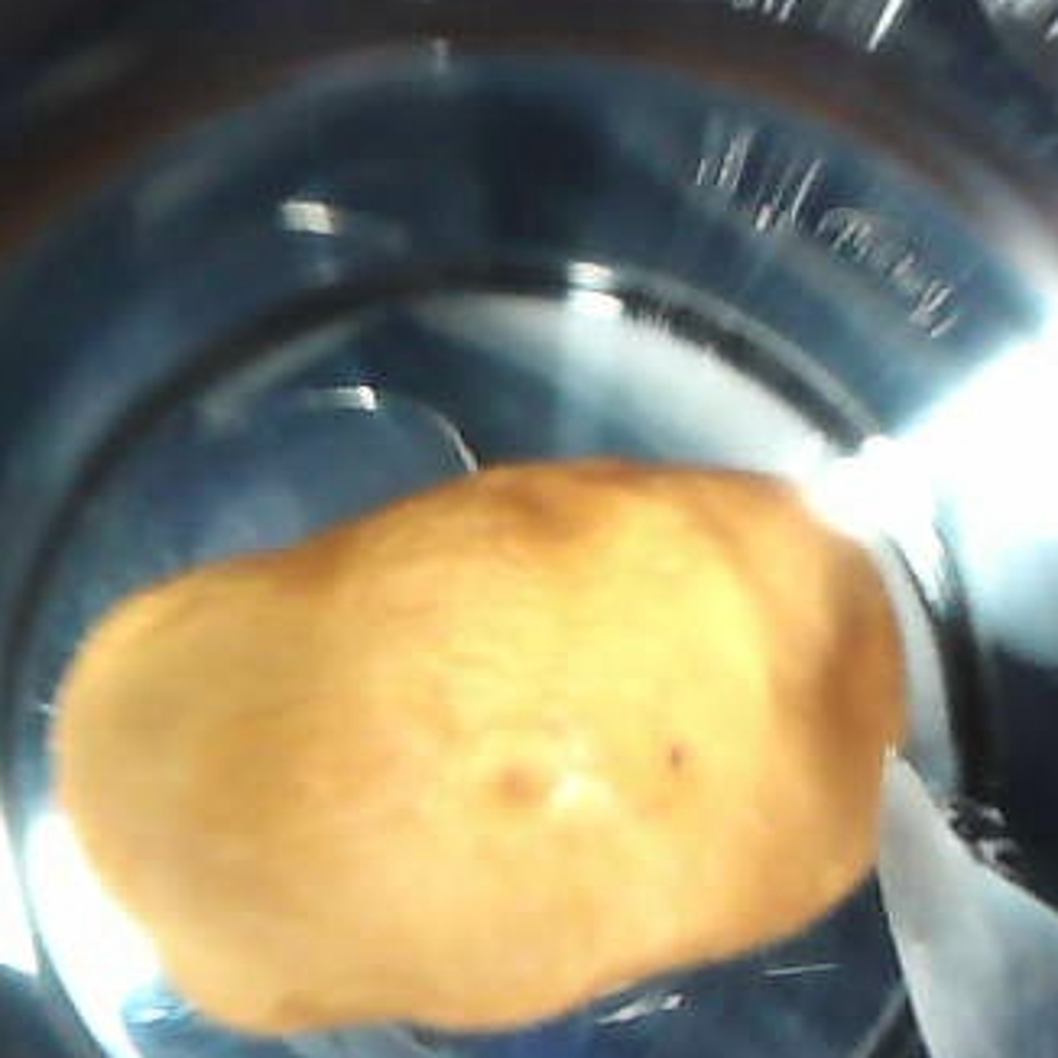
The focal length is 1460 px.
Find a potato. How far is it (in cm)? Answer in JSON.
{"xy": [488, 741], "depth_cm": 14.2}
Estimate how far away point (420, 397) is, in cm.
22.0
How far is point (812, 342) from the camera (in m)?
0.211
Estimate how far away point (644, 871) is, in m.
0.143
